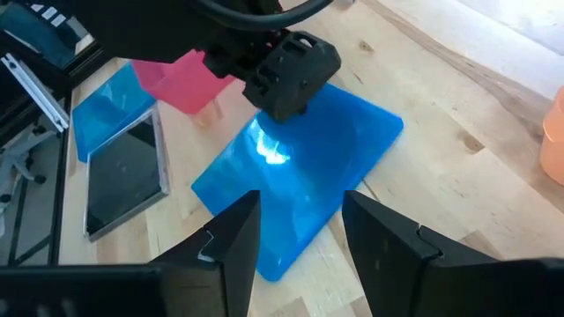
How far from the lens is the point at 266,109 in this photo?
0.172 m

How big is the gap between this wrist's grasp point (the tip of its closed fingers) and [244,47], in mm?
136

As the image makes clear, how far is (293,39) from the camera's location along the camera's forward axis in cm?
18.1

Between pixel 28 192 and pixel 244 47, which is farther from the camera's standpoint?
pixel 28 192

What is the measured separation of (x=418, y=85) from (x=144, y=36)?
0.228 meters

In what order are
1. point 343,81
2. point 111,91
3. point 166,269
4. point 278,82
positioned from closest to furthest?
point 166,269
point 278,82
point 343,81
point 111,91

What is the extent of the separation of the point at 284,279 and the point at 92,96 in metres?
0.471

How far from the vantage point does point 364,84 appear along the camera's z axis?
281 mm

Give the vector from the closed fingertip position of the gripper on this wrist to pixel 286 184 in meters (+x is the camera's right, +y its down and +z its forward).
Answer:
(-0.005, 0.007, 0.154)

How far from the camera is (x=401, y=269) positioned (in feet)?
0.220

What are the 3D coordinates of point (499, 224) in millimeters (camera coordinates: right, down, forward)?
(144, 44, 186)

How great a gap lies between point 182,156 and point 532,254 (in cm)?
32.7

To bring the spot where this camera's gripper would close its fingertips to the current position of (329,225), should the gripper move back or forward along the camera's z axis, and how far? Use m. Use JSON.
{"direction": "forward", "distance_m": 0.124}

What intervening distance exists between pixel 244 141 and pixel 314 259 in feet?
0.466

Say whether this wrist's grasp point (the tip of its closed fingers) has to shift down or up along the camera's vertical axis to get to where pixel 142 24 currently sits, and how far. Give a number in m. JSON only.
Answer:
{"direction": "up", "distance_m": 0.068}

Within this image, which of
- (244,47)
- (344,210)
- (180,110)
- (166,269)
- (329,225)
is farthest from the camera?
(180,110)

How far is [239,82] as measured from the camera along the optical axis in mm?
363

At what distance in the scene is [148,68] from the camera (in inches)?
13.50

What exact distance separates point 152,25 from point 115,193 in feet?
1.030

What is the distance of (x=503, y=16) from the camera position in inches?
9.82

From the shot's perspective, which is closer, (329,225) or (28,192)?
(329,225)

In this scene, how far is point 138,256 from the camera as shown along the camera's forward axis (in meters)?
0.304

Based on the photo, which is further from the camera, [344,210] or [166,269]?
[344,210]

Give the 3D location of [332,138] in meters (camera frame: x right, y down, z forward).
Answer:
(0.048, -0.016, 0.264)

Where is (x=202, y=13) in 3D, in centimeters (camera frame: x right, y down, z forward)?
(-3.1, -5.6, 11.2)

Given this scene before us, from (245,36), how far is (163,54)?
9.1 cm

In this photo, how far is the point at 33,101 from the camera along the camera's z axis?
59.2 centimetres
